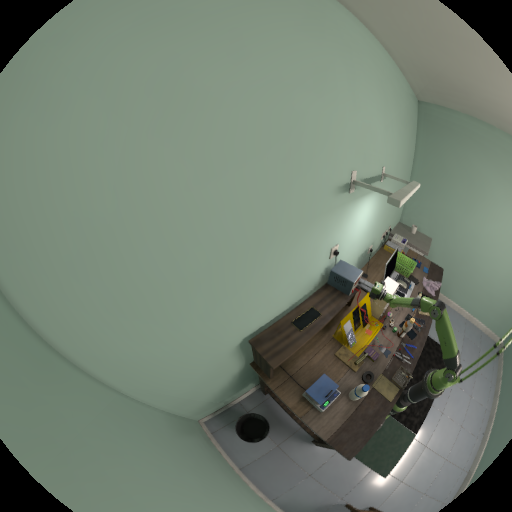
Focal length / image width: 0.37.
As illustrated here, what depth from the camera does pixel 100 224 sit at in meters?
0.275

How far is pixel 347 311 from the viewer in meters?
1.144

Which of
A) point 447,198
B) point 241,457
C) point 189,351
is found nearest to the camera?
point 189,351

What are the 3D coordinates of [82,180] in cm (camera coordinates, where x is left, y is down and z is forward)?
(30.8, -13.4, 21.6)

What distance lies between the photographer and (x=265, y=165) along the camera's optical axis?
1.486ft

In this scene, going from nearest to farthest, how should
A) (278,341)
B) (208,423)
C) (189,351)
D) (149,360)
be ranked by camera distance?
(149,360) → (189,351) → (278,341) → (208,423)

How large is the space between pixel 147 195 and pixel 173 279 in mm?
218

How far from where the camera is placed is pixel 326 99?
449mm

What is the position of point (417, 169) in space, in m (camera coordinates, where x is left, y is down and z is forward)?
(-2.031, -1.088, 1.588)

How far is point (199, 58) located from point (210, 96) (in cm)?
9.7

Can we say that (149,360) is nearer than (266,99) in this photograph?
No

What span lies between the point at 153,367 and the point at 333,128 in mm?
1074

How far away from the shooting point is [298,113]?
16.69 inches

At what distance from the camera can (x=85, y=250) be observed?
0.271 m

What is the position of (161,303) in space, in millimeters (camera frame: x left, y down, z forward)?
(250, 126, 448)

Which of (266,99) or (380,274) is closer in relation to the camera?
(266,99)

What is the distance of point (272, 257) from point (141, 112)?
56.1 centimetres

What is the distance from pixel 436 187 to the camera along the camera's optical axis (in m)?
1.464

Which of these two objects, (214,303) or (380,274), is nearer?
(214,303)

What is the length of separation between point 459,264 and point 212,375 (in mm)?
3039

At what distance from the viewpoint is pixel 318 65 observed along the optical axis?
1.175ft

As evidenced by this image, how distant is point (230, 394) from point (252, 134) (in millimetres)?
1493

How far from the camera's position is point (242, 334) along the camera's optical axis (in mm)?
771
